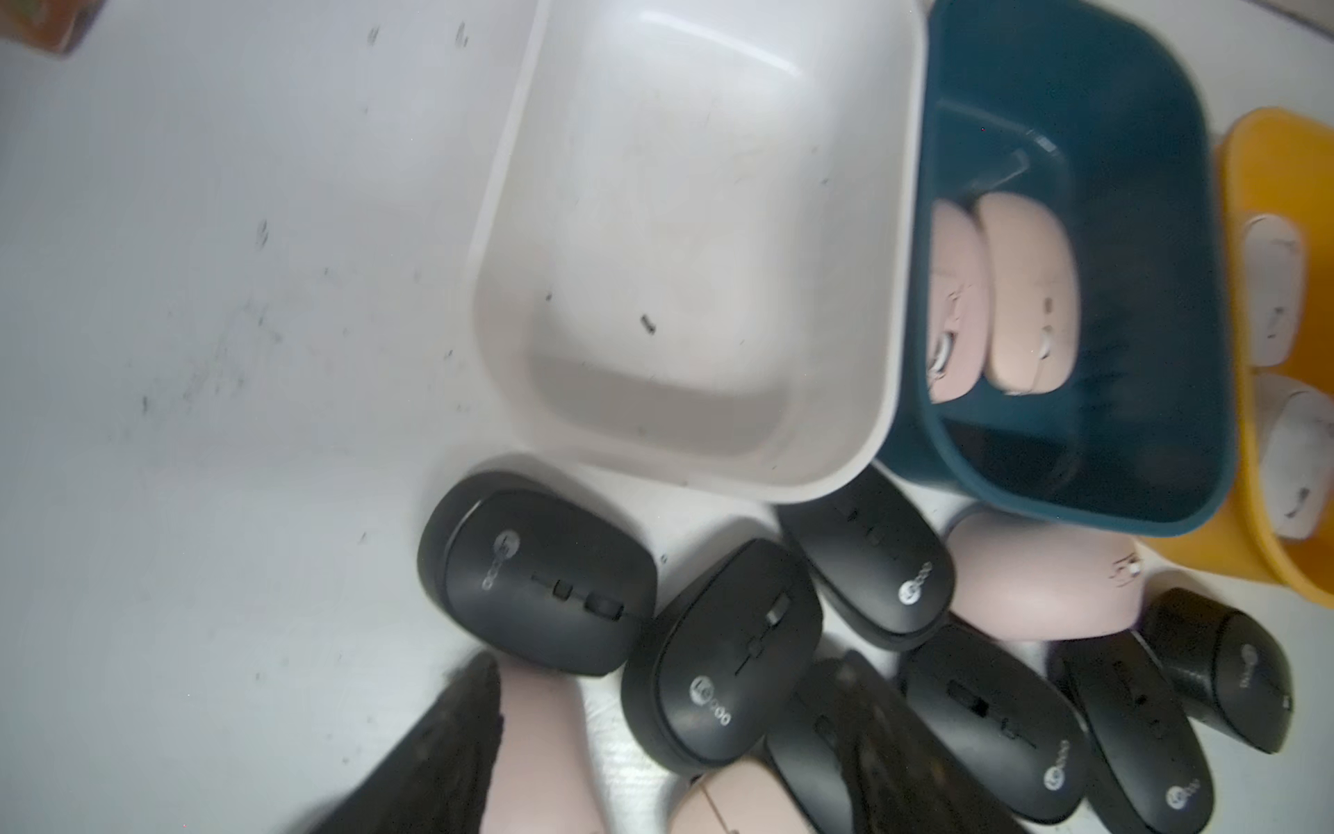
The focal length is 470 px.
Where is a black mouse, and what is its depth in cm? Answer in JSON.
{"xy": [722, 658], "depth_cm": 18.7}
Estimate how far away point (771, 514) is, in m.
0.231
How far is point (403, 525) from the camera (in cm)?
19.8
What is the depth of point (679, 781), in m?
0.204
